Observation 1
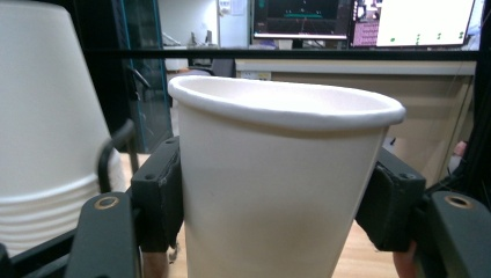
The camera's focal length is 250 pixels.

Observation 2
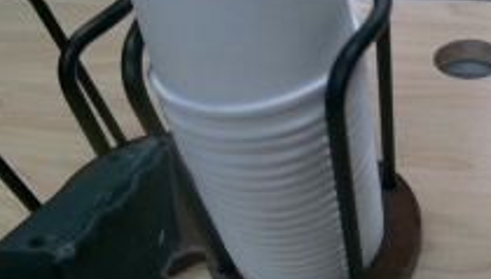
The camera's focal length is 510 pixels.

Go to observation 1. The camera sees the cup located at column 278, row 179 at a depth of 0.057 m.
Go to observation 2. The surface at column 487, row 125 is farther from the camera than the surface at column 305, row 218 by 0.088 m.
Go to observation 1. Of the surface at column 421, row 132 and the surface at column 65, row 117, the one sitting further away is the surface at column 421, row 132.
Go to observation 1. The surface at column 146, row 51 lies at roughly 1.053 m from the camera.
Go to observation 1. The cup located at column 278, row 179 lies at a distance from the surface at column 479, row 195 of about 1.394 m.
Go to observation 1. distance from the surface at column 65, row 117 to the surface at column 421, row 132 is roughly 1.648 m
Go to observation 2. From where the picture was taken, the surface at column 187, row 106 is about 0.174 m away.
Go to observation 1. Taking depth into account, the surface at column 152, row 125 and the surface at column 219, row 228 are 1.785 m apart.
